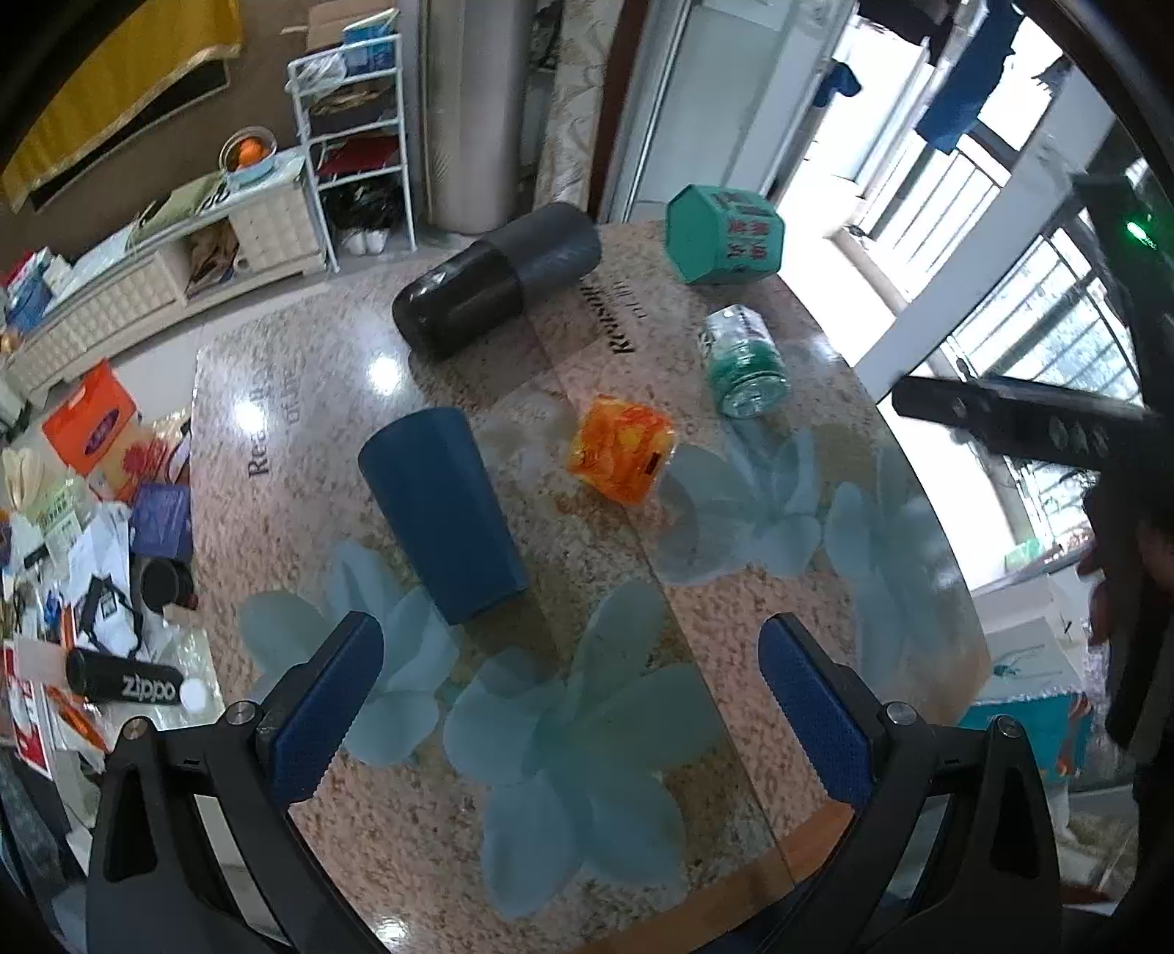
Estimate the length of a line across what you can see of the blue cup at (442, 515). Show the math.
Real span ≈ 6.2 cm
Opposite edges: (395, 538), (494, 491)
Span in the image = √((494 - 395)² + (538 - 491)²) = 110 px
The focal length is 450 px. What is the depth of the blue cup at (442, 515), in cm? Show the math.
Distance = focal length × real span / span in the image = 450 × 6.2 / 110 = 25.4 cm
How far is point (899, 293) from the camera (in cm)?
169.3
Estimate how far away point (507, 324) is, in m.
0.364
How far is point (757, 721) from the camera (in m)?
0.265
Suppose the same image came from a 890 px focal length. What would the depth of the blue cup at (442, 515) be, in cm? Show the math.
Distance = focal length × real span / span in the image = 890 × 6.2 / 110 = 50.2 cm
